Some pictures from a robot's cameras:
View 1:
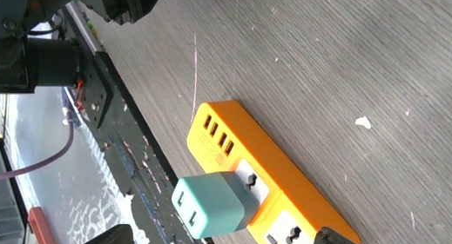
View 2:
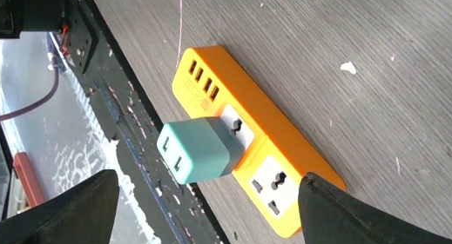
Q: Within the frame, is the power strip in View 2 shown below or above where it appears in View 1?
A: above
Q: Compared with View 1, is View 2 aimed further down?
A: yes
